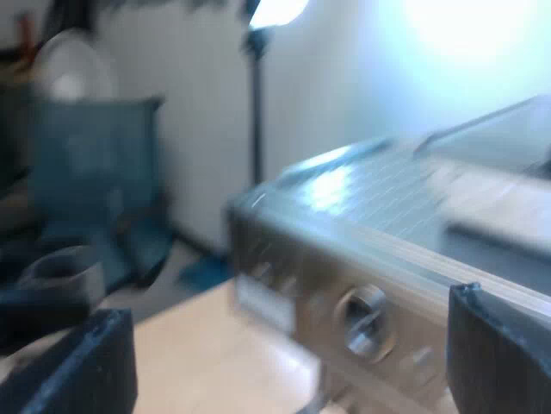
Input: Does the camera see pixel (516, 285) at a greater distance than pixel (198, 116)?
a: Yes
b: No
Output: b: No
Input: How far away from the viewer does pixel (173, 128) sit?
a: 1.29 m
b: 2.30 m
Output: b: 2.30 m
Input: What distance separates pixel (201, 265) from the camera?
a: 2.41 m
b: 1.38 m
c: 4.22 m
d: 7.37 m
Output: a: 2.41 m
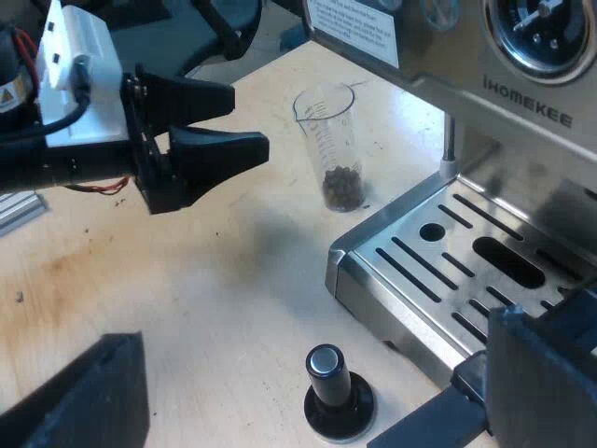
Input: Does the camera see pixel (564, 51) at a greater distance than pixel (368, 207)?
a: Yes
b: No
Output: b: No
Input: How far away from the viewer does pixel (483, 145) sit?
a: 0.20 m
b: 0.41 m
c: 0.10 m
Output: b: 0.41 m
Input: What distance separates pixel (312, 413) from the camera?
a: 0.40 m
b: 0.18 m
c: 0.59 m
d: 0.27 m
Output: a: 0.40 m
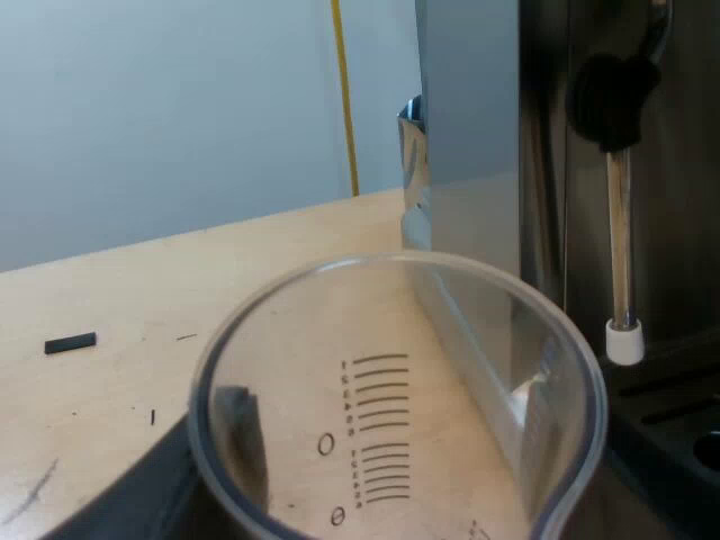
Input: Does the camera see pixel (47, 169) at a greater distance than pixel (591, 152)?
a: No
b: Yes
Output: b: Yes
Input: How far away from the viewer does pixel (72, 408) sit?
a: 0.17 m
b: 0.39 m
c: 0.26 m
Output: b: 0.39 m
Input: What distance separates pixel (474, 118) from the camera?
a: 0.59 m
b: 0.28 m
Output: b: 0.28 m
